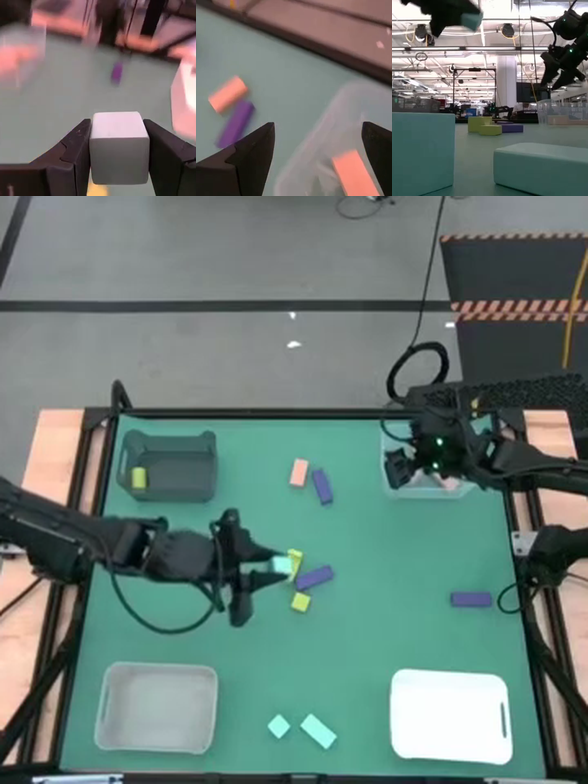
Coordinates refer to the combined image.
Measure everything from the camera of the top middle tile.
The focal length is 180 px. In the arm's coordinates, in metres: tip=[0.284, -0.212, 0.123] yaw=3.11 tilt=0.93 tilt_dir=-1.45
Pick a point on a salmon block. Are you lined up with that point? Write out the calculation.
Salmon block: at (354, 174)
Where the gripper would land if it went straight down: (328, 166)
Offset right in the image ≈ 0.027 m
Offset up in the image ≈ -0.013 m
Image right, in the arm's axes = (cos(yaw), sin(yaw)) = (cos(3.11), sin(3.11)) = (-1.000, 0.032)
Image up, in the arm's axes = (-sin(yaw), cos(yaw)) = (-0.032, -1.000)
Move = offset right · image right + offset up · image up = 0.027 · (-1.000, 0.032) + (-0.013) · (-0.032, -1.000) = (-0.027, 0.014) m
Goal = tip + move = (0.284, -0.212) + (-0.027, 0.014) = (0.257, -0.198) m
Distance to move = √((-0.027)² + 0.014²) = 0.030 m
Lined up (within 0.02 m)? 0.030 ≥ 0.02, so no
